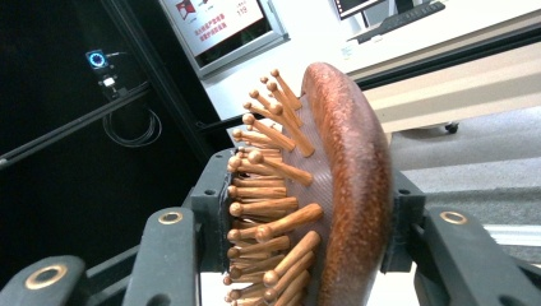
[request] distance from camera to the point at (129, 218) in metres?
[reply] 1.33 m
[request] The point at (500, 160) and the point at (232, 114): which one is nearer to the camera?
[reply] the point at (500, 160)
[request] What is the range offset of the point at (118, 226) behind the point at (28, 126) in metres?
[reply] 0.22 m
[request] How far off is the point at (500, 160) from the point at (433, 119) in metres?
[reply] 0.42 m
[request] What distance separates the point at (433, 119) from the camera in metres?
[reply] 1.24 m
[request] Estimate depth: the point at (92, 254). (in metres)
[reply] 1.20 m
